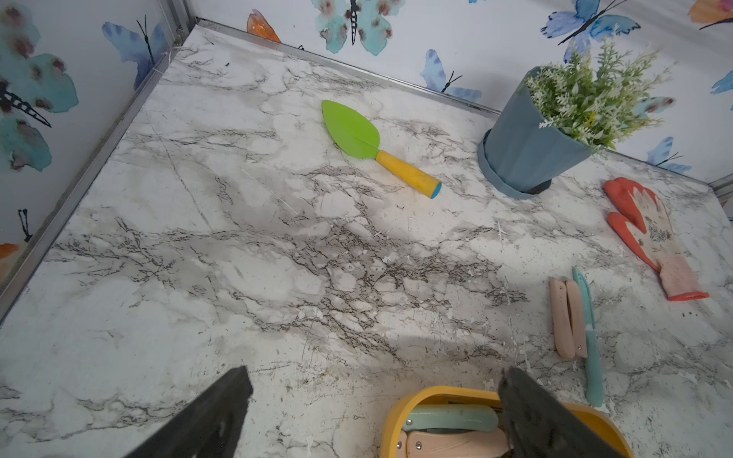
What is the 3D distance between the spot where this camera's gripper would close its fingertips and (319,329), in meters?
0.198

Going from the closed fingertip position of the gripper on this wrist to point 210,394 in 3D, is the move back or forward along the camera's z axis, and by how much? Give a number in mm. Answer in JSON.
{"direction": "back", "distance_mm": 17}

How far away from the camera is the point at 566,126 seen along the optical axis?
1.014ft

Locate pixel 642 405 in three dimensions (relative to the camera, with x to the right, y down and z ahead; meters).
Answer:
(0.352, 0.209, 0.331)

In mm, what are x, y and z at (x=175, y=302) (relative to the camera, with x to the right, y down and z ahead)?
(-195, 65, 258)

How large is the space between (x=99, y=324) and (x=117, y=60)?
330 millimetres

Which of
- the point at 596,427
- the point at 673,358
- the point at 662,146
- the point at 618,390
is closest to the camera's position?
the point at 596,427

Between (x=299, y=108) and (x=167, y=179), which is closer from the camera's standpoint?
(x=167, y=179)

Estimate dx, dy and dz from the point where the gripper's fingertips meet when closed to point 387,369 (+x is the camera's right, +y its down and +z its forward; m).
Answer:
(0.019, 0.088, 0.185)

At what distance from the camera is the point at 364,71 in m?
0.462

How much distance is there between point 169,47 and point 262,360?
0.496 metres

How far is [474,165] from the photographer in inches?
16.97

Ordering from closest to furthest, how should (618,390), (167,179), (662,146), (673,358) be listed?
1. (167,179)
2. (618,390)
3. (673,358)
4. (662,146)

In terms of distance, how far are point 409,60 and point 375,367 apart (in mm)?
477

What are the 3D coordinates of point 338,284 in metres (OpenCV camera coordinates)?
(-0.038, 0.056, 0.303)

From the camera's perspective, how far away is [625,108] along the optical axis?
0.291 metres

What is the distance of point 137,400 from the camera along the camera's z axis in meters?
0.224

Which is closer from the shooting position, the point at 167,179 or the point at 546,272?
the point at 167,179

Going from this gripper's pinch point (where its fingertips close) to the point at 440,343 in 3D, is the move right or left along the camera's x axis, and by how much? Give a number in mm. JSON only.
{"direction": "right", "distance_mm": 83}

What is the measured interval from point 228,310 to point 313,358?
0.099 metres

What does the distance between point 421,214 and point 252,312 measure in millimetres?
243

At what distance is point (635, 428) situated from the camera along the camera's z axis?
317 millimetres

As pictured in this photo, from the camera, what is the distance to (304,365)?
0.865ft

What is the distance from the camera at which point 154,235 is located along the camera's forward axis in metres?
0.276

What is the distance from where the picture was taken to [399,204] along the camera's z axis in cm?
36.6

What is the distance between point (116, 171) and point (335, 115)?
27.3 cm

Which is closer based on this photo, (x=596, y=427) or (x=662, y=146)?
(x=596, y=427)
